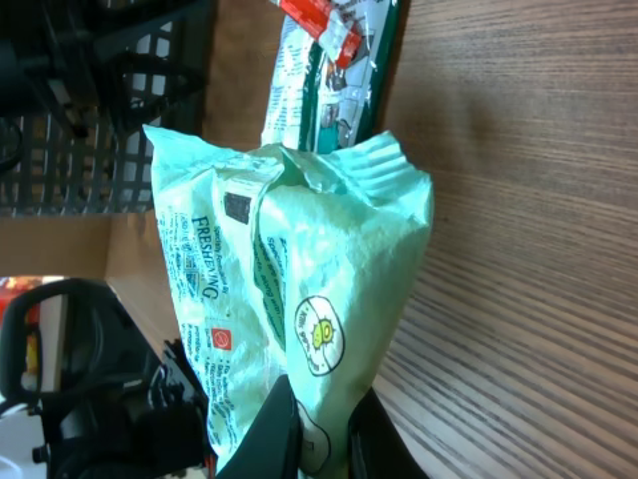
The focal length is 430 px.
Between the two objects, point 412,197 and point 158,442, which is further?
point 158,442

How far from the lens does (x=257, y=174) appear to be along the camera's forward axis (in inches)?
3.66

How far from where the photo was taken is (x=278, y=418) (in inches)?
2.80

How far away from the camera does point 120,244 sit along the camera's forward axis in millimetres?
788

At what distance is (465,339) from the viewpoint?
0.241m

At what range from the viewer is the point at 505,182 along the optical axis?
0.226 metres

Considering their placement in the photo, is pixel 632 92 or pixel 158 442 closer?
pixel 632 92

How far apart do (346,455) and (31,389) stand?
226.0cm

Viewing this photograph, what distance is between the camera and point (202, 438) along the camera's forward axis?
1.317 feet

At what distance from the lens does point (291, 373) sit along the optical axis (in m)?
0.080

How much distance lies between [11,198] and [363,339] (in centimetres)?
48.4

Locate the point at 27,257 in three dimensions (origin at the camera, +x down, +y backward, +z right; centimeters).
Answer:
(3.3, -78.8, -53.2)

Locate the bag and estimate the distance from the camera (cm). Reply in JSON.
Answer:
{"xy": [291, 253], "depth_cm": 8.1}

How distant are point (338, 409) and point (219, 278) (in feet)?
0.164

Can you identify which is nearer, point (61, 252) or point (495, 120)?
point (495, 120)

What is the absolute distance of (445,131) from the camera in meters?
0.255

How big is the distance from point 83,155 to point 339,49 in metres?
0.317

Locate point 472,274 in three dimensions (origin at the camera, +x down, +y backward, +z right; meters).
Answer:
(0.020, -0.239, 0.086)
